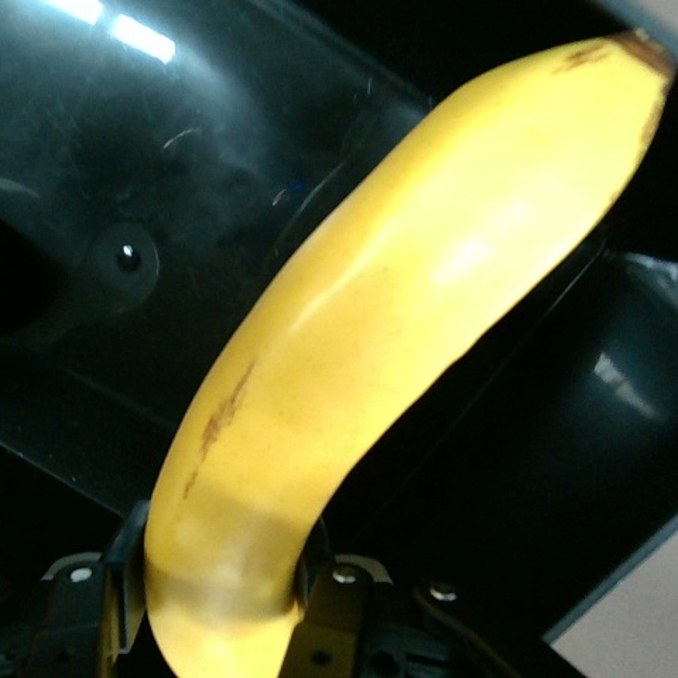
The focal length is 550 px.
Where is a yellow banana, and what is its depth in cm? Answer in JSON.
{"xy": [367, 341], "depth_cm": 10.1}
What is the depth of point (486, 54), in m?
0.14
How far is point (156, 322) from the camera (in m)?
0.23
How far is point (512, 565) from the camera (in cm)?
16.0
